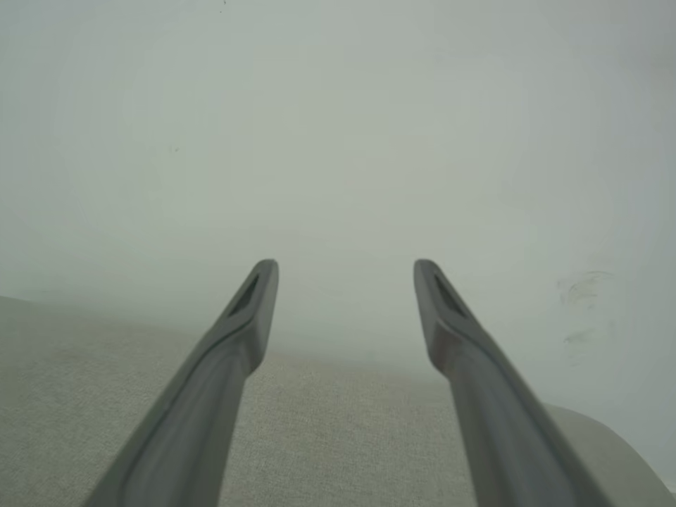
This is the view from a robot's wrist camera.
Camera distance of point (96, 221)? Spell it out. twenty-seven inches
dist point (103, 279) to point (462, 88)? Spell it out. thirty-one inches
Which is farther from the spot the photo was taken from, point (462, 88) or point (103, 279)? point (103, 279)
